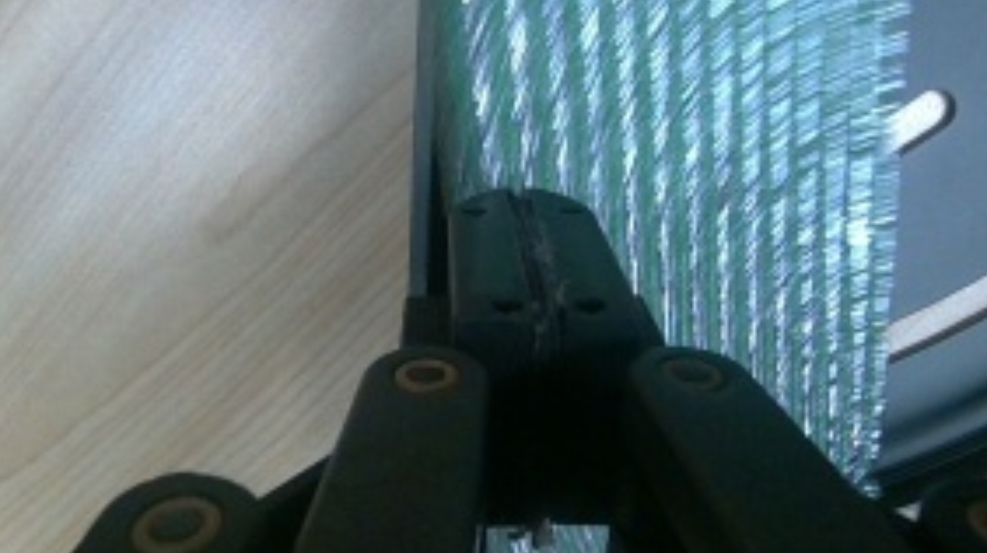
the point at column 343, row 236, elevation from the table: 0 centimeters.
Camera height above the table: 16 centimeters.
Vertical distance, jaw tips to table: 5 centimeters.
